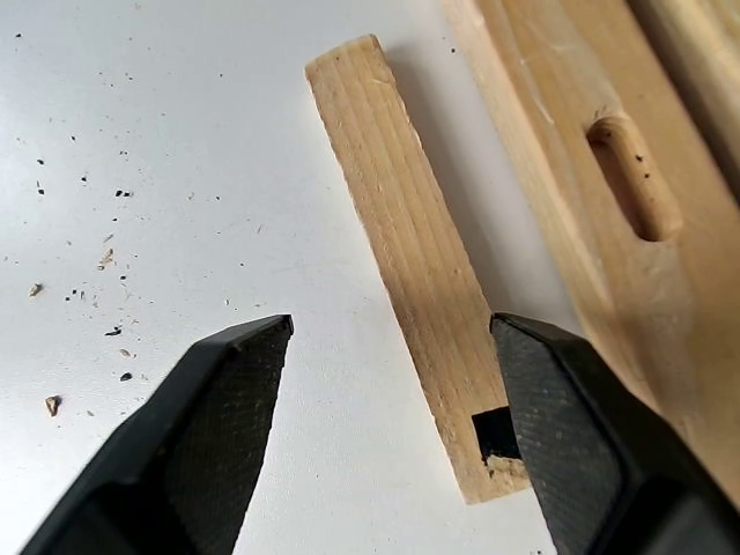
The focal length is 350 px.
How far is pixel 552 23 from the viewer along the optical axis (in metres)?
0.110

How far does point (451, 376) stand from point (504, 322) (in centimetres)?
3.0

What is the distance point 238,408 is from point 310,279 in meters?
0.068

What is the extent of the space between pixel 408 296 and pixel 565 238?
0.166 feet

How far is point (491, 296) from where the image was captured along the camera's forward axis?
12.3 cm

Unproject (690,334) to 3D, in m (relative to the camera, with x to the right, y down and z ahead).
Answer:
(0.082, 0.009, 0.093)

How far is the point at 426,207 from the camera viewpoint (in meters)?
0.116

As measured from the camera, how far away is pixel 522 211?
0.125m

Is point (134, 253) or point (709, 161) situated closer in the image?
point (709, 161)

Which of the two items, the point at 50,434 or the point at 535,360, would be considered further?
the point at 50,434

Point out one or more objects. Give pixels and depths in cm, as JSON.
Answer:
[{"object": "short crossbar", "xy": [405, 256], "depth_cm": 11.6}]

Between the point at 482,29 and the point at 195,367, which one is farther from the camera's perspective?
the point at 482,29

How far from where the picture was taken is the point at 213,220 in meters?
0.139

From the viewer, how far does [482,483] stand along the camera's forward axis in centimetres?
10.3

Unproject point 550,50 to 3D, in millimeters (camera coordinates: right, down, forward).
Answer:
(53, -78, 110)

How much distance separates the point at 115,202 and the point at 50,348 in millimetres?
63

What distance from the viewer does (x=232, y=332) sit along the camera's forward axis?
0.083 m

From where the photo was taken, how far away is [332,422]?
0.123 m
